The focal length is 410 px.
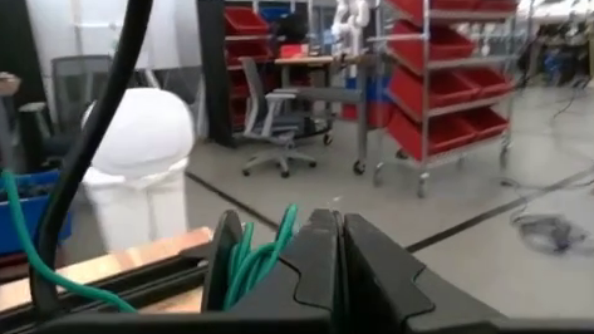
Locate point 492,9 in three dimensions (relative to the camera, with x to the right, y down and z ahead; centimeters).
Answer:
(145.0, -116.6, 294.6)

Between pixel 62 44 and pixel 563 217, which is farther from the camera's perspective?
pixel 62 44

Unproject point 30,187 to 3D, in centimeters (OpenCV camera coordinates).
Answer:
(-117.3, 9.1, 178.4)

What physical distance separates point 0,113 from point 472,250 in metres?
2.429

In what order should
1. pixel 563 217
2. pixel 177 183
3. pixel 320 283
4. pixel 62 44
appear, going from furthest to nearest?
1. pixel 62 44
2. pixel 563 217
3. pixel 177 183
4. pixel 320 283

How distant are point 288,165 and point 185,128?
6.542 ft

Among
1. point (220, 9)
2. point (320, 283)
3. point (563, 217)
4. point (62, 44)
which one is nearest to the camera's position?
point (320, 283)

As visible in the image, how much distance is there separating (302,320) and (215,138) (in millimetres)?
4833

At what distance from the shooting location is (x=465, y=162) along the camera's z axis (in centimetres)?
356.8

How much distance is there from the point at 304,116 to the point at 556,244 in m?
2.240

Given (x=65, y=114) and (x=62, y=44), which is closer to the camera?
(x=65, y=114)

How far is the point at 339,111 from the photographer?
3.694m

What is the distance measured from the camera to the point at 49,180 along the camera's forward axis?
1.871 m

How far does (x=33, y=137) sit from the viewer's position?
2.765m

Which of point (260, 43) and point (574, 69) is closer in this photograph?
point (260, 43)

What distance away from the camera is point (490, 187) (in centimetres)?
298.2

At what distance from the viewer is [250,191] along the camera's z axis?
3178 mm

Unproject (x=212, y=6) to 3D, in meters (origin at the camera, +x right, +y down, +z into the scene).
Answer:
(-0.915, -1.742, 4.373)

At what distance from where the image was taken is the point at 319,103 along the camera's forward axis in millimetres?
3791

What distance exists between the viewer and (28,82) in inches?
132.76

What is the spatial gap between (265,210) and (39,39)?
267.6cm

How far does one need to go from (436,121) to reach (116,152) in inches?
90.26

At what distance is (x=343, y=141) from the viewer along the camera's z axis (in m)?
4.510
